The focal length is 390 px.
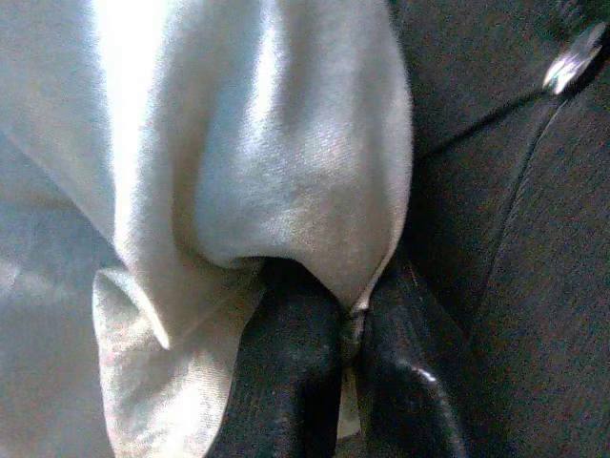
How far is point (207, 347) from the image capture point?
3.47 inches

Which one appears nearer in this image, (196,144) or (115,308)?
(196,144)

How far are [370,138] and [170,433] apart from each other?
0.08 metres

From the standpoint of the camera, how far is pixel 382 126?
6.1cm

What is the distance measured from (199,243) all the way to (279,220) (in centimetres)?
1.5

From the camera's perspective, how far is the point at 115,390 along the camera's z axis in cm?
9.4

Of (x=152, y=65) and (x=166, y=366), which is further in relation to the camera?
(x=166, y=366)

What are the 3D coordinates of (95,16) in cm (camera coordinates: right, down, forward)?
(-3.2, -3.2, 6.0)

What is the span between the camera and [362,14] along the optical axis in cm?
5.9

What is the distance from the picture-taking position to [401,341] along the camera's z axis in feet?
0.20

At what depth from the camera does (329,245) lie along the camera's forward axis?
0.06 m

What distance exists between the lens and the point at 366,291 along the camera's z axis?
0.220 feet

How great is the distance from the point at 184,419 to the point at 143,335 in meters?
0.02

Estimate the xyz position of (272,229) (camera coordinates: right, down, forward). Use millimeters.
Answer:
(-5, 1, 61)

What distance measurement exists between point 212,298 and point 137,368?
32 millimetres

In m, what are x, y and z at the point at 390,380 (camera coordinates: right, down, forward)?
(0.013, 0.024, 0.060)

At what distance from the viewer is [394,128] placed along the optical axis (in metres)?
0.06

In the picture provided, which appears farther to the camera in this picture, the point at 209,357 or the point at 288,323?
the point at 209,357

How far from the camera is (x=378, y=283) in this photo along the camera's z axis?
0.218 ft

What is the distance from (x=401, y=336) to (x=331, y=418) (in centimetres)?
1.8
